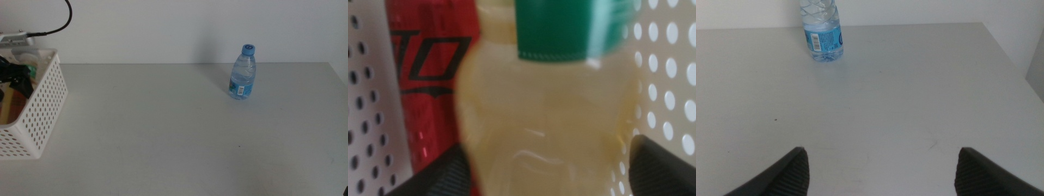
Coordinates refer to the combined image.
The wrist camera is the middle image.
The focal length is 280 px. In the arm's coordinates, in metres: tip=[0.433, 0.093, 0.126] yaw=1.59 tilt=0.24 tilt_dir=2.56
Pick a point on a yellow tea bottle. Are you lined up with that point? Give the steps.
Yellow tea bottle: pixel (543, 102)
Where the gripper would land: (538, 124)
Error right in the picture ≈ 0.005 m
Error up in the picture ≈ 0.013 m
Picture right, in the arm's axes = (cos(yaw), sin(yaw)) = (cos(1.59), sin(1.59)) = (-0.019, 1.000)
Picture up, in the arm's axes = (-sin(yaw), cos(yaw)) = (-1.000, -0.019)
Move = error right × picture right + error up × picture up = 0.005 × (-0.019, 1.000) + 0.013 × (-1.000, -0.019) = (-0.013, 0.005) m
Target = tip + move = (0.433, 0.093) + (-0.013, 0.005) = (0.420, 0.098) m
Length of the move = √((-0.013)² + 0.005²) = 0.014 m
Lined up (within 0.02 m)? 0.014 < 0.02, so yes
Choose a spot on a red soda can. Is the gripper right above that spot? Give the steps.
Red soda can: pixel (421, 59)
Where the gripper would land: (538, 124)
Error right in the picture ≈ -0.059 m
Error up in the picture ≈ 0.044 m
Picture right, in the arm's axes = (cos(yaw), sin(yaw)) = (cos(1.59), sin(1.59)) = (-0.019, 1.000)
Picture up, in the arm's axes = (-sin(yaw), cos(yaw)) = (-1.000, -0.019)
Move = error right × picture right + error up × picture up = -0.059 × (-0.019, 1.000) + 0.044 × (-1.000, -0.019) = (-0.043, -0.060) m
Target = tip + move = (0.433, 0.093) + (-0.043, -0.060) = (0.390, 0.033) m
Length of the move = √((-0.043)² + (-0.060)²) = 0.074 m
Lined up (within 0.02 m)? 0.074 ≥ 0.02, so no
